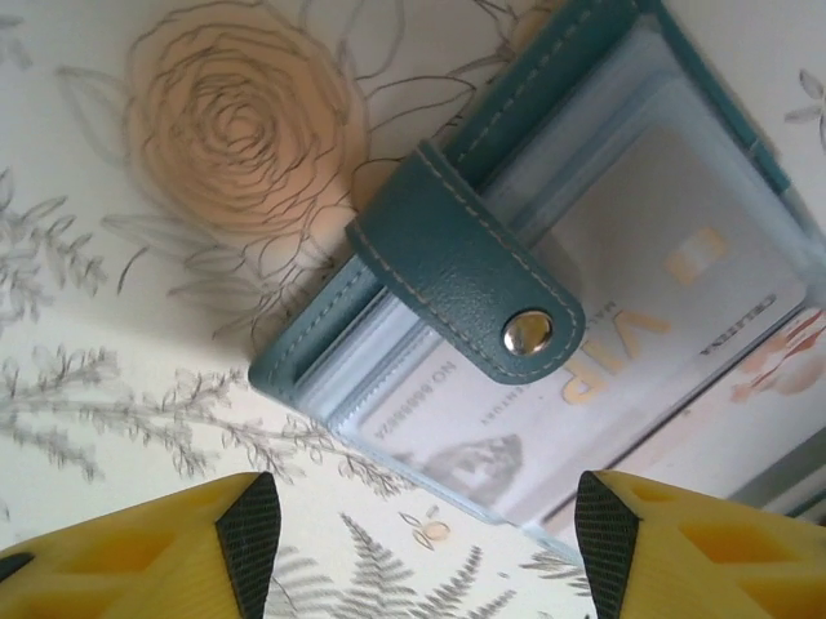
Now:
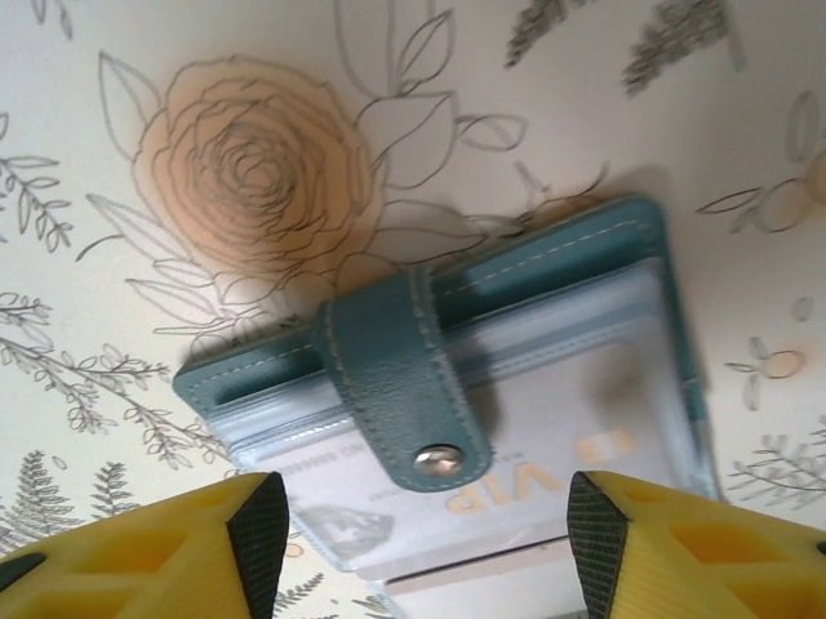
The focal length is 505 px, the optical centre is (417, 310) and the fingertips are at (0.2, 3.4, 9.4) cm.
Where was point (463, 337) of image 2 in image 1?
[498, 191]
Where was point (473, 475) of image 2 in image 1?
[571, 340]
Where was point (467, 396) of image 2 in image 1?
[531, 254]
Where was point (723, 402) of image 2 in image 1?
[800, 164]
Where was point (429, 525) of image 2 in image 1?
[555, 429]
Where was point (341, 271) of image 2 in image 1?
[355, 191]
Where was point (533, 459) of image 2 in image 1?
[627, 304]
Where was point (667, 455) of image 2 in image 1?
[768, 237]
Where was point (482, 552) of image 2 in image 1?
[623, 444]
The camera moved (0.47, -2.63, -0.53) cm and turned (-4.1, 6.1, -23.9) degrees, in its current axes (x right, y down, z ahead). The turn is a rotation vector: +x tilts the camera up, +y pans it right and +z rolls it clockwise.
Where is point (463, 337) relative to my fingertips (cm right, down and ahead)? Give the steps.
Same point in image 1: (498, 191)
Lens distortion: small
With the camera's turn undone = (498, 191) rotated by (4.1, -6.1, 23.9) degrees = (495, 188)
Parallax in y = 188 - 337 = -149 px
Pixels from centre = 188 - 310 = -122 px
Depth = (focal length * move down - pixels from centre * move ahead) / parallax = (505 * (-2.63) - (-122) * (-0.53)) / (-149) = (-1328.15 - 64.66) / (-149) = -1392.81 / (-149) = 9.3 cm
Right of the camera = (x - centre x) * depth / focal length = (463 - 417) * 9.3 / 505 = 0.8 cm
Down from the camera = (y - centre y) * depth / focal length = (337 - 310) * 9.3 / 505 = 0.5 cm
Offset = (right, down, depth) - fingertips = (0.8, 0.5, 9.3) - (0.2, 3.4, 9.4) = (0.6, -2.9, -0.1) cm
Between the fingers? no
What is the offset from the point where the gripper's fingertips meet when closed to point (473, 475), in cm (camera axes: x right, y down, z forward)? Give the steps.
Same point in image 1: (571, 340)
Lens distortion: small
With the camera's turn undone = (571, 340) rotated by (4.1, -6.1, 23.9) degrees = (498, 352)
Parallax in y = 352 - 475 = -123 px
Pixels from centre = 352 - 310 = 42 px
Depth = (focal length * move down - pixels from centre * move ahead) / parallax = (505 * (-2.63) - 42 * (-0.53)) / (-123) = (-1328.15 - (-22.26)) / (-123) = -1305.89 / (-123) = 10.6 cm
Right of the camera = (x - centre x) * depth / focal length = (473 - 417) * 10.6 / 505 = 1.2 cm
Down from the camera = (y - centre y) * depth / focal length = (475 - 310) * 10.6 / 505 = 3.5 cm
Offset = (right, down, depth) - fingertips = (1.2, 3.5, 10.6) - (0.2, 3.4, 9.4) = (1.0, 0.1, 1.2) cm
Between the fingers? maybe
